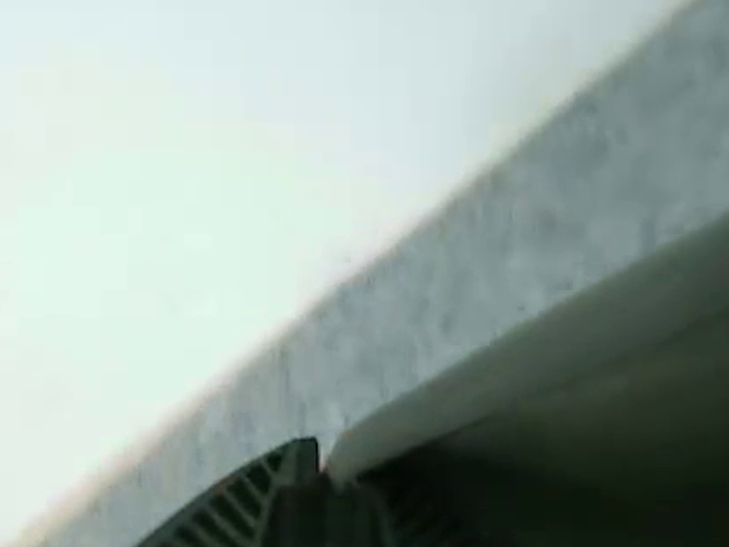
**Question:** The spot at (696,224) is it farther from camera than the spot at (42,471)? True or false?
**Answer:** false

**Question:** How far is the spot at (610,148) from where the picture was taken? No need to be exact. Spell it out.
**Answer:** twenty-eight centimetres

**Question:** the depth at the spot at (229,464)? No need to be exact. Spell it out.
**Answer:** thirty-four centimetres

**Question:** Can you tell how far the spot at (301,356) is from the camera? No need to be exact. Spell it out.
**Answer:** thirty-four centimetres

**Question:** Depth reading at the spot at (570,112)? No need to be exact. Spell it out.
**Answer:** thirty-one centimetres

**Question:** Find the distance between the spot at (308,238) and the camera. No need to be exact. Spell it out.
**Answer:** thirty-three centimetres

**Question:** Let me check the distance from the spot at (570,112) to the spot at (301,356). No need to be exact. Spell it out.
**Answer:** fifteen centimetres

